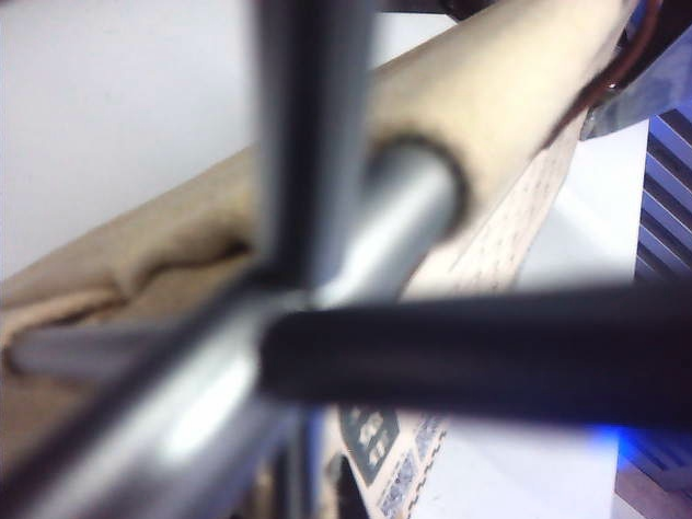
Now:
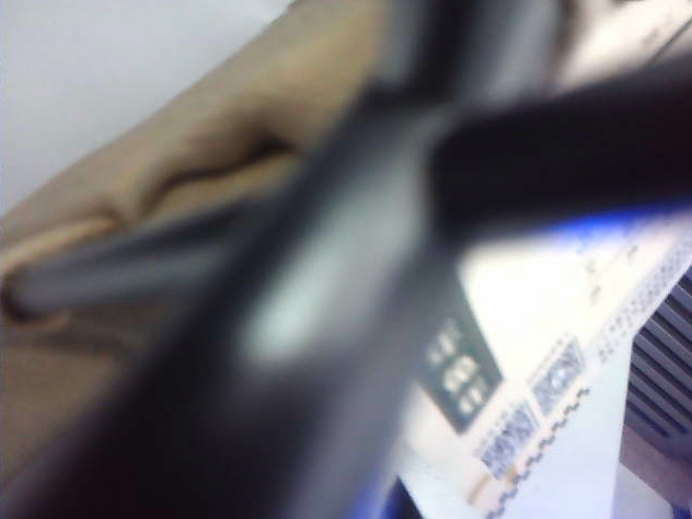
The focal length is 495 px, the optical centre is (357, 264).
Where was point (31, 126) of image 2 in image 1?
[89, 177]
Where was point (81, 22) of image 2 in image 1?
[131, 81]
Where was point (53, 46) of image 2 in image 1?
[107, 103]
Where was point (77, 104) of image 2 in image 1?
[129, 157]
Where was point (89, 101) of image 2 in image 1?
[139, 153]
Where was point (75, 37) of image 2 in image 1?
[126, 95]
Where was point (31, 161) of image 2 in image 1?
[89, 209]
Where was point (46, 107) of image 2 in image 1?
[102, 160]
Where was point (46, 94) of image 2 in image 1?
[102, 148]
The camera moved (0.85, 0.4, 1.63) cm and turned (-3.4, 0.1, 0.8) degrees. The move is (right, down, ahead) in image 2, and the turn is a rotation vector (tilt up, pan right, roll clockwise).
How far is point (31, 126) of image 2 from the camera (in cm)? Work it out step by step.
Same point in image 1: (89, 177)
Lens distortion: small
With the camera's turn undone = (89, 177) rotated by (3.4, -0.1, -0.8) degrees = (83, 150)
Parallax in x = 83 - 31 = 52 px
Pixels from centre = 83 - 357 = -274 px
Depth = (focal length × move right - pixels from centre × move ahead) / parallax = (495 × 0.85 - (-274) × 1.63) / 52 = (420.75 - (-446.62)) / 52 = 867.37 / 52 = 16.7 cm
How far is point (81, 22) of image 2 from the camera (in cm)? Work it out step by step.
Same point in image 1: (131, 81)
Lens distortion: small
With the camera's turn undone = (131, 81) rotated by (3.4, -0.1, -0.8) degrees = (122, 50)
Parallax in x = 122 - 81 = 41 px
Pixels from centre = 122 - 357 = -235 px
Depth = (focal length × move right - pixels from centre × move ahead) / parallax = (495 × 0.85 - (-235) × 1.63) / 41 = (420.75 - (-383.05)) / 41 = 803.8 / 41 = 19.6 cm
